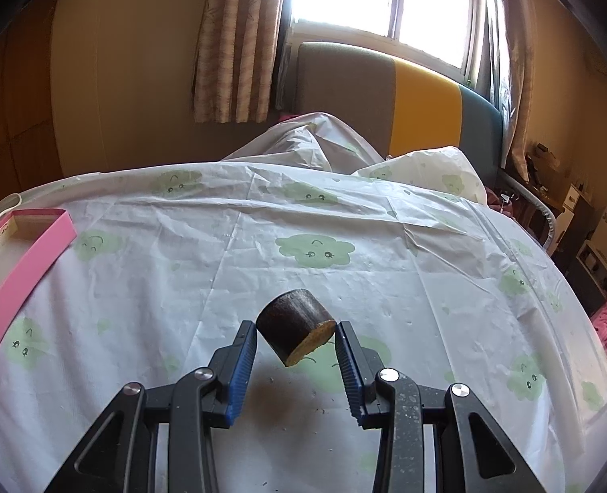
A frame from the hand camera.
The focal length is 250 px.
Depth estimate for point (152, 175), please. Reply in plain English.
Its depth is about 26.1 centimeters.
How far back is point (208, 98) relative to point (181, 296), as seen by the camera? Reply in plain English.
The gap is 63.5 centimeters.
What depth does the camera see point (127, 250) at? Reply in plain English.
I'd say 17.7 centimeters.
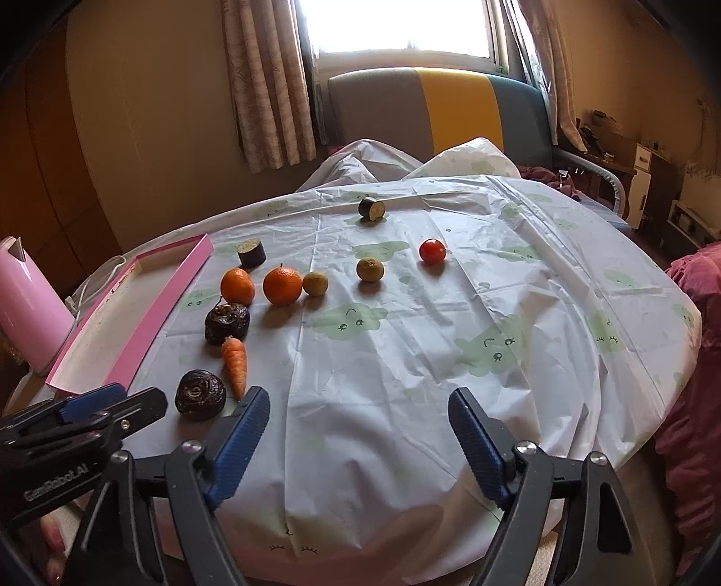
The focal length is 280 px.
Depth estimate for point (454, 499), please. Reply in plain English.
Its depth is about 12.2 centimeters.
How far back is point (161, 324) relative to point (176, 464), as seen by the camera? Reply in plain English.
The gap is 20.5 centimeters.
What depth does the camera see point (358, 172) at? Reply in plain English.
I'd say 66.4 centimeters.
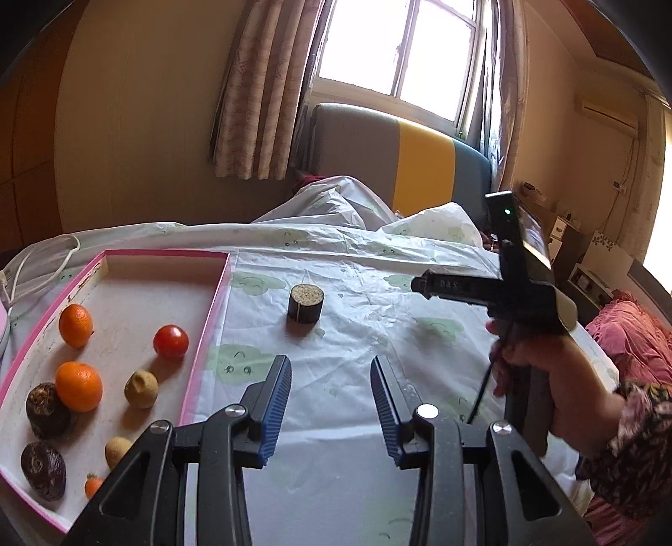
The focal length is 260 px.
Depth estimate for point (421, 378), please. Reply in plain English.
Its depth is about 22.5 centimeters.
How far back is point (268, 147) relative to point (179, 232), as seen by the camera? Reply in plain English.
The gap is 55.5 centimeters.
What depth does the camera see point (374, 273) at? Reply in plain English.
I'd say 37.7 centimeters.
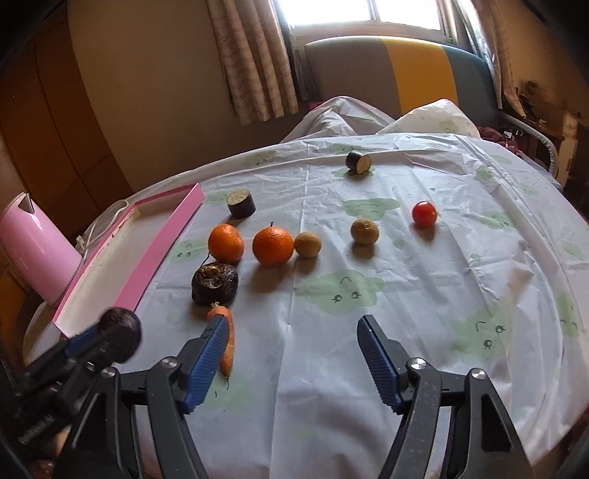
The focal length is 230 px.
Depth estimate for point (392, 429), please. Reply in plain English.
Its depth is about 9.6 centimeters.
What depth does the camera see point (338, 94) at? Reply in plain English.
I'd say 82.1 centimeters.
